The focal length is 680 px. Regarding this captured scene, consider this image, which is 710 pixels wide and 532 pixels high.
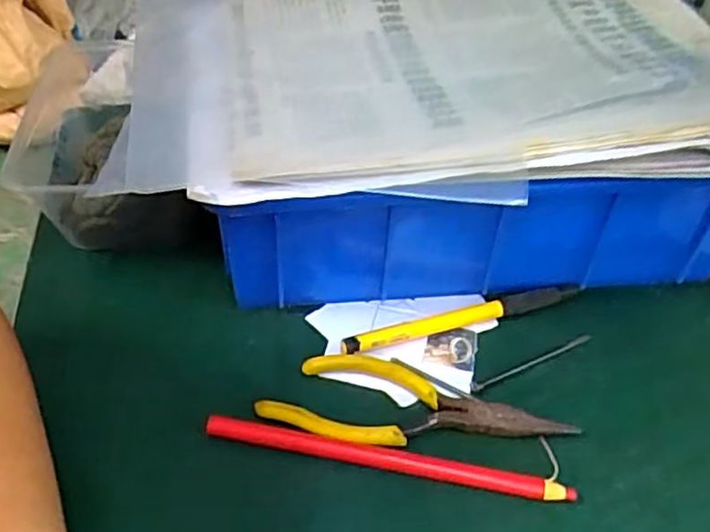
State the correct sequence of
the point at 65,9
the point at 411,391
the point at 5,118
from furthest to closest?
the point at 65,9
the point at 5,118
the point at 411,391

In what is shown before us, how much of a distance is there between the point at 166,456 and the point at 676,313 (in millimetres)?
273

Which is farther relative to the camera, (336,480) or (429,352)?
(429,352)

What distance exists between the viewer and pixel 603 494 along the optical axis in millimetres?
302

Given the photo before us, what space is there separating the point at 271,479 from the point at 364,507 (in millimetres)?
42

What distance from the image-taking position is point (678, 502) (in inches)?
11.97

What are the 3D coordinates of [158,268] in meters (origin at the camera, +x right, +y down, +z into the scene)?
(-0.115, 0.001, 0.391)

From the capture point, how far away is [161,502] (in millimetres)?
287

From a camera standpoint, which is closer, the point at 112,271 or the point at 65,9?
the point at 112,271

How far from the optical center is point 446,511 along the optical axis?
29.3 centimetres

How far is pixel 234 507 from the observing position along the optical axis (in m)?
0.287

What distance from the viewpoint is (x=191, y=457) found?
303 mm

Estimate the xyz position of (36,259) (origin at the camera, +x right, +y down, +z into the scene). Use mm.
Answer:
(-188, -4, 389)

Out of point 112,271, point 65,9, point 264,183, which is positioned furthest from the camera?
point 65,9

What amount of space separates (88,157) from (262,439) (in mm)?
218

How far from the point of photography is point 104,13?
2.134m

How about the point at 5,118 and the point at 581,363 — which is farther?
the point at 5,118

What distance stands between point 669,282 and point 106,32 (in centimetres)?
214.2

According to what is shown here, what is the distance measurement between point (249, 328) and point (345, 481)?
0.099 meters

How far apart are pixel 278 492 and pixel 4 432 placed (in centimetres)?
11.5

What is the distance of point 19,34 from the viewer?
6.124 ft

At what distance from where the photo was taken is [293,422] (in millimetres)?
314

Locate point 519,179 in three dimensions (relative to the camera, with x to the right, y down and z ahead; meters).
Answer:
(0.073, -0.038, 0.307)
